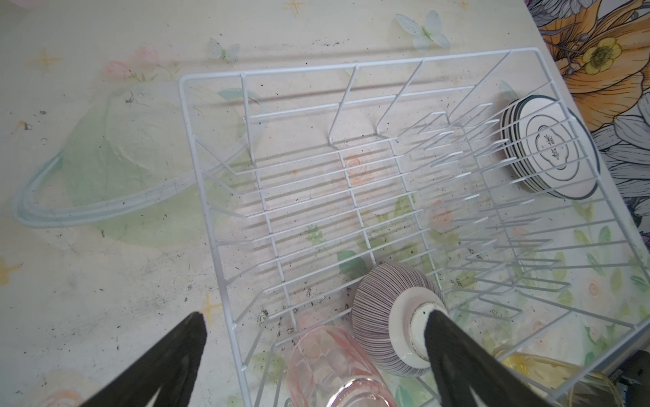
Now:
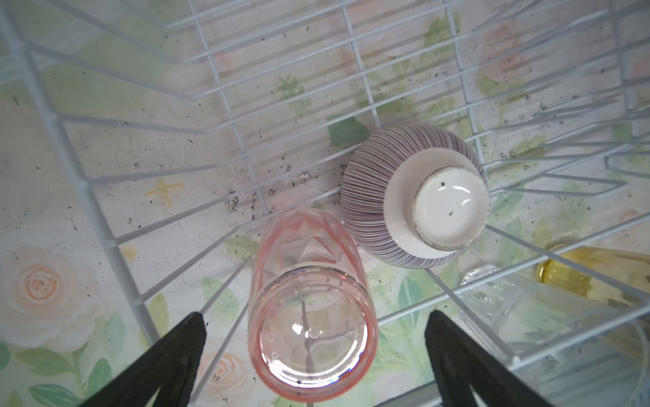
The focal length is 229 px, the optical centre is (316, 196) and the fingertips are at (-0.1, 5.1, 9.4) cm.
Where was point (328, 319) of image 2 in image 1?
out of view
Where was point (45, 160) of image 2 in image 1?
[110, 283]
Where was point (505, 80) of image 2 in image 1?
[445, 232]
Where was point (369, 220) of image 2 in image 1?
[377, 338]
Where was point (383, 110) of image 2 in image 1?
[376, 252]
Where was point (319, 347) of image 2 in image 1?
out of view
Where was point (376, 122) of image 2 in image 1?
[373, 261]
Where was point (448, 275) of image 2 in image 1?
[431, 382]
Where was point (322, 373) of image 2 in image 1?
out of view
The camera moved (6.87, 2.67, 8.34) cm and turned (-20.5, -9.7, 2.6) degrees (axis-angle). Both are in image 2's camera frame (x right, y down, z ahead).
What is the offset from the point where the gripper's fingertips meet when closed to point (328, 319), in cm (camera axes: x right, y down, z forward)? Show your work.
In image 1: out of view, so can't triangulate
Depth by eye ≈ 10.9 cm
Right of the camera ≈ 0.6 cm
Down from the camera ≈ 5.5 cm
Offset = (right, down, depth) - fingertips = (0.6, 5.5, 10.9) - (-0.1, 5.1, 9.4) = (0.7, 0.4, 1.5) cm
Between the fingers? maybe
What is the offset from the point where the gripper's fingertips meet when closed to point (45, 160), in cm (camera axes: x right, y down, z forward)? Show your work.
In image 1: (110, 283)
Lens distortion: small
With the camera's turn undone = (110, 283) rotated by (20.5, 9.7, -2.6) degrees = (183, 199)
Disparity in x = 183 - 45 = 138 px
Pixels from centre = 183 - 316 = -133 px
Depth = (focal length × move right - pixels from centre × move ahead) / disparity = (229 × 6.87 - (-133) × 8.34) / 138 = (1573.23 - (-1109.22)) / 138 = 2682.45 / 138 = 19.4 cm
Right of the camera ≈ -23.1 cm
Down from the camera ≈ -2.8 cm
Offset = (right, down, depth) - fingertips = (-23.1, -2.8, 19.4) - (-0.1, 5.1, 9.4) = (-23.0, -7.9, 10.0) cm
Between the fingers? no
